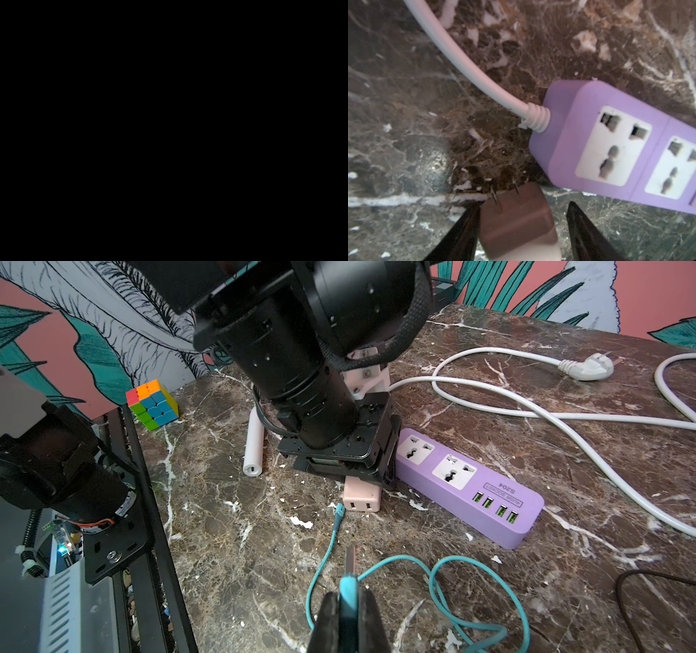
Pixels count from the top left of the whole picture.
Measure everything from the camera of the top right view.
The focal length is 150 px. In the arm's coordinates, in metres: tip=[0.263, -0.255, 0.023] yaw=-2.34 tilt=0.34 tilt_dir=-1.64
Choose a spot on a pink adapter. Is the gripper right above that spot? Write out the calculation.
Pink adapter: pixel (516, 226)
Where the gripper would land: (522, 209)
Offset right in the image: about -0.008 m
Offset up in the image: about 0.006 m, after correcting for the viewing angle (in raw pixels, the point is below the landing spot)
Image right, in the arm's axes = (cos(yaw), sin(yaw)) = (cos(-2.34), sin(-2.34)) = (-0.696, -0.718)
Image up, in the arm's axes = (-sin(yaw), cos(yaw)) = (0.718, -0.696)
Move = offset right * image right + offset up * image up = -0.008 * (-0.696, -0.718) + 0.006 * (0.718, -0.696) = (0.010, 0.002) m
Target = tip + move = (0.263, -0.255) + (0.010, 0.002) = (0.273, -0.253) m
Distance to move = sqrt(0.010^2 + 0.002^2) = 0.010 m
Lined up (within 0.02 m)? 0.010 < 0.02, so yes
